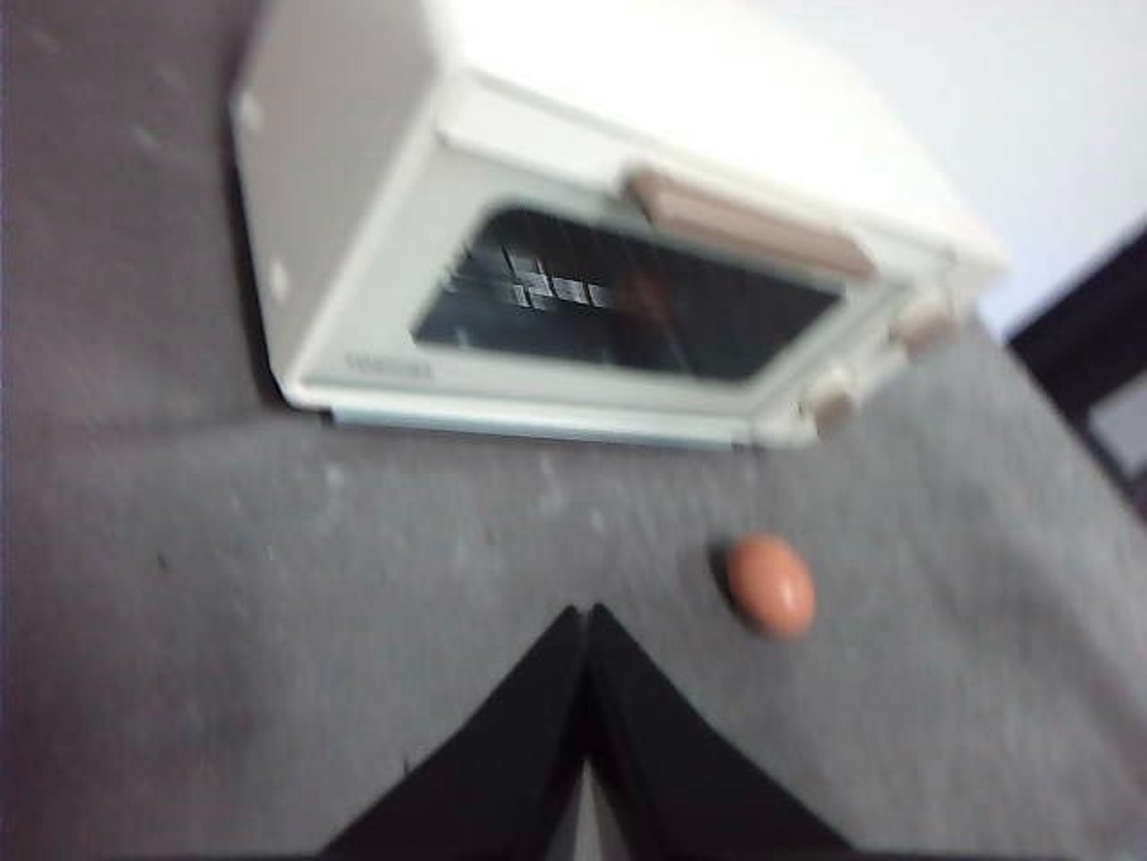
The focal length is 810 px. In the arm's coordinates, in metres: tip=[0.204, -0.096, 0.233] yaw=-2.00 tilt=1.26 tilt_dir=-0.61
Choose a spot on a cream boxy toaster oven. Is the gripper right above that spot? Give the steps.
Cream boxy toaster oven: pixel (586, 219)
Where the gripper would land: below the picture
Gap right in the picture: about 0.023 m
Gap up in the picture: about 0.225 m
Picture right, in the arm's axes = (cos(yaw), sin(yaw)) = (cos(-2.00), sin(-2.00)) = (-0.416, -0.909)
Picture up, in the arm's axes = (-sin(yaw), cos(yaw)) = (0.909, -0.416)
Move = gap right * picture right + gap up * picture up = 0.023 * (-0.416, -0.909) + 0.225 * (0.909, -0.416) = (0.195, -0.115) m
New position = tip + move = (0.204, -0.096) + (0.195, -0.115) = (0.399, -0.211) m
Length of the move = sqrt(0.195^2 + (-0.115)^2) = 0.226 m
Lined up (within 0.02 m)? 0.226 >= 0.02, so no
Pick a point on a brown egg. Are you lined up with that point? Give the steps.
Brown egg: pixel (771, 582)
Where the gripper would land: below the picture
Gap right in the picture: about 0.221 m
Gap up in the picture: about 0.218 m
Picture right, in the arm's axes = (cos(yaw), sin(yaw)) = (cos(-2.00), sin(-2.00)) = (-0.416, -0.909)
Picture up, in the arm's axes = (-sin(yaw), cos(yaw)) = (0.909, -0.416)
Move = gap right * picture right + gap up * picture up = 0.221 * (-0.416, -0.909) + 0.218 * (0.909, -0.416) = (0.106, -0.292) m
New position = tip + move = (0.204, -0.096) + (0.106, -0.292) = (0.310, -0.388) m
Length of the move = sqrt(0.106^2 + (-0.292)^2) = 0.311 m
Lined up (within 0.02 m)? 0.311 >= 0.02, so no
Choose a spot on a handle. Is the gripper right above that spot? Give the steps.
Handle: pixel (674, 207)
Where the gripper would land: below the picture
Gap right in the picture: about 0.042 m
Gap up in the picture: about 0.203 m
Picture right, in the arm's axes = (cos(yaw), sin(yaw)) = (cos(-2.00), sin(-2.00)) = (-0.416, -0.909)
Picture up, in the arm's axes = (-sin(yaw), cos(yaw)) = (0.909, -0.416)
Move = gap right * picture right + gap up * picture up = 0.042 * (-0.416, -0.909) + 0.203 * (0.909, -0.416) = (0.167, -0.123) m
New position = tip + move = (0.204, -0.096) + (0.167, -0.123) = (0.371, -0.219) m
Length of the move = sqrt(0.167^2 + (-0.123)^2) = 0.207 m
Lined up (within 0.02 m)? 0.207 >= 0.02, so no
